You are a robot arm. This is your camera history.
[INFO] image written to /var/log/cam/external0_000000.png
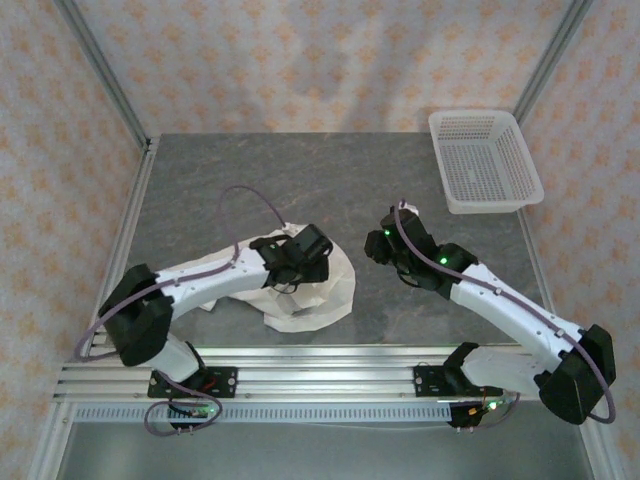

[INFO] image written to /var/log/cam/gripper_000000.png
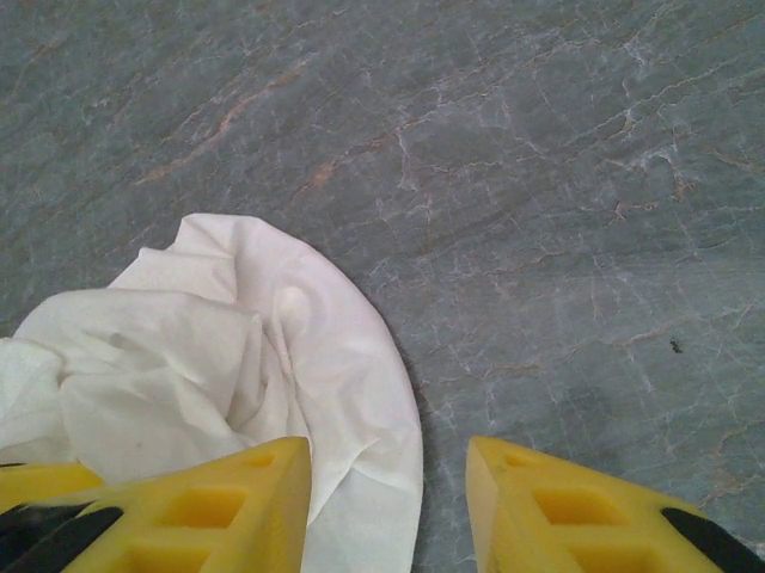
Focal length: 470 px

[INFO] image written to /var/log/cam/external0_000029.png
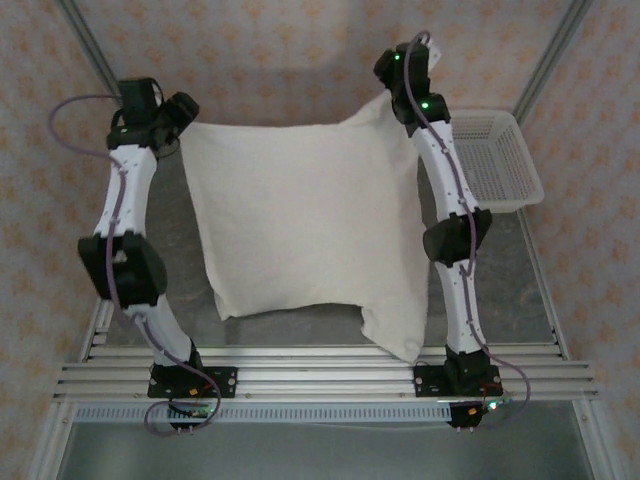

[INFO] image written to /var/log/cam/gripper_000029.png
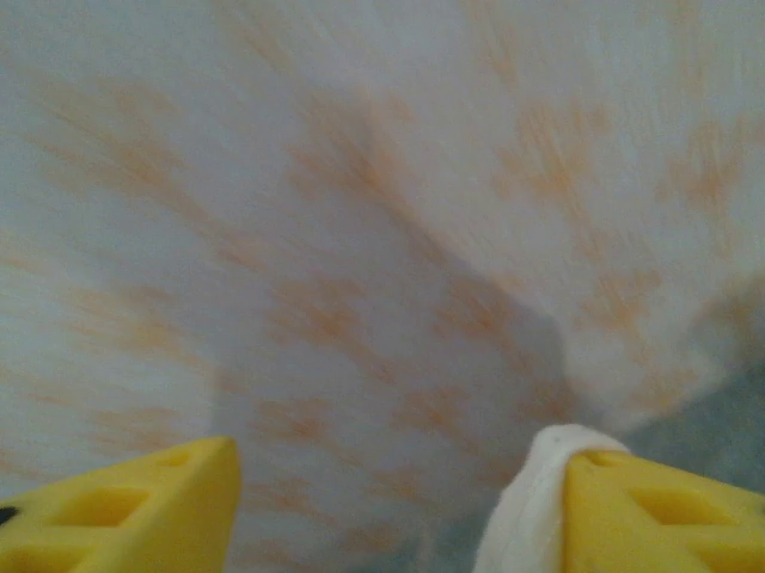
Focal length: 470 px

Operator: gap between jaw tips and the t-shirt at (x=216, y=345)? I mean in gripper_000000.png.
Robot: 7.7 in away.
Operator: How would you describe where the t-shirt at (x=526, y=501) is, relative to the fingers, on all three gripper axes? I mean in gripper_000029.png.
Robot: Looks like 1.0 in right, 0.2 in down and 0.3 in back.
